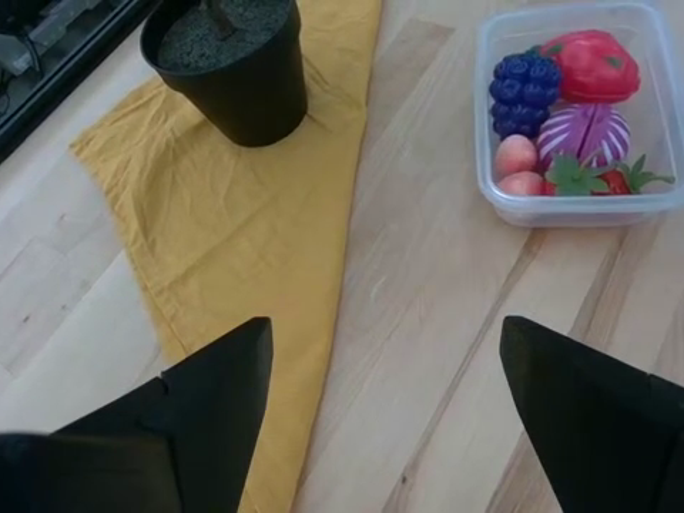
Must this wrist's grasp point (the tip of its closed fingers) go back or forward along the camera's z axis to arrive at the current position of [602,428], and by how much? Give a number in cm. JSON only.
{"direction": "back", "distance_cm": 4.0}

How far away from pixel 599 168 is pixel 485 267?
0.298ft

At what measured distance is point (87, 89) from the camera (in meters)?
0.494

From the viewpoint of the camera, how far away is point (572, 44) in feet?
1.028

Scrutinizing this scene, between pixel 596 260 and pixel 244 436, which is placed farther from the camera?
pixel 596 260

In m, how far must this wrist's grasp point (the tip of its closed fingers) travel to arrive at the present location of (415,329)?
0.191

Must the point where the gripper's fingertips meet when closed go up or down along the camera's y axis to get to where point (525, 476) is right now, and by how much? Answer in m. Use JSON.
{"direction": "down", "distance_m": 0.098}

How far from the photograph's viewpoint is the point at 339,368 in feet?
0.964

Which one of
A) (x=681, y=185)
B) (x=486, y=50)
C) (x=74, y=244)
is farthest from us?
(x=74, y=244)

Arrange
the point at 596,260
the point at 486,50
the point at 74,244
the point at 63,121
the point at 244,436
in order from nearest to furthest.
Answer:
the point at 244,436, the point at 596,260, the point at 486,50, the point at 74,244, the point at 63,121

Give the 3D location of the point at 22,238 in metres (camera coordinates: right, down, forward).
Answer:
(-0.286, -0.016, 0.413)

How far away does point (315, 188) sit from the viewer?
0.360 metres

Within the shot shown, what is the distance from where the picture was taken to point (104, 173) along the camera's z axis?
1.383 feet

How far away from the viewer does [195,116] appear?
1.396ft

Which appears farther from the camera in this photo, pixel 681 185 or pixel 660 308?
pixel 660 308

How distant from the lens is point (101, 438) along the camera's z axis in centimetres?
5.2

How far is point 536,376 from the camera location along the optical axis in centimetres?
8.9

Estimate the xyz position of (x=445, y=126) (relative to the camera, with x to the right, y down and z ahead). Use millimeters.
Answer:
(82, -103, 365)

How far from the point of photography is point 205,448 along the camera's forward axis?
7.0cm

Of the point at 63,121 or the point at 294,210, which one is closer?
the point at 294,210

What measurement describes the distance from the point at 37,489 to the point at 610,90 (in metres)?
0.364

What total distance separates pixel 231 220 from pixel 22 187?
237 mm

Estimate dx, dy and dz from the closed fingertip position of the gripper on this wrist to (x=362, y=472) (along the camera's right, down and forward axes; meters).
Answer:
(0.000, 0.104, 0.153)

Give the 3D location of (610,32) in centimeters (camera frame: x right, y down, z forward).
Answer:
(19.2, -16.1, 32.6)

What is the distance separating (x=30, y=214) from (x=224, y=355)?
0.436 m

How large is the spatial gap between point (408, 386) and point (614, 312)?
5.18 inches

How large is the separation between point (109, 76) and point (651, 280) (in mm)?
532
